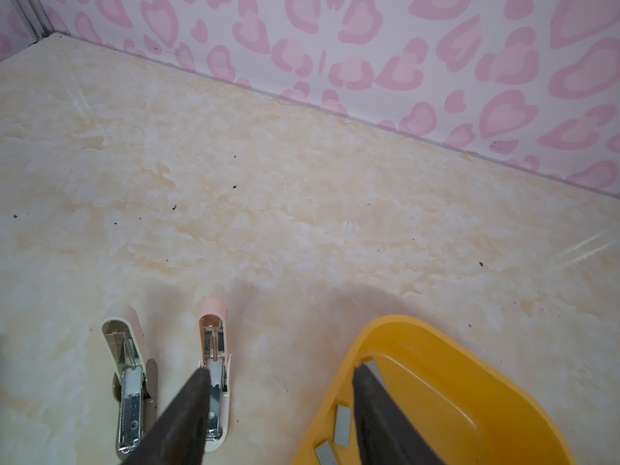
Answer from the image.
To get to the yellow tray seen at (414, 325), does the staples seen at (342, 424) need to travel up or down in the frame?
up

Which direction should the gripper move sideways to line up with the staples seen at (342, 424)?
right

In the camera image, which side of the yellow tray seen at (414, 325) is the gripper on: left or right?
left

